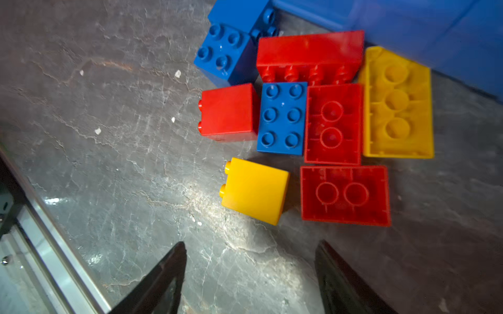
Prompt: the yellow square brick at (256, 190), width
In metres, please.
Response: 0.039 m.

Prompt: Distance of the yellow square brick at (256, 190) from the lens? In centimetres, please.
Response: 11.3 cm.

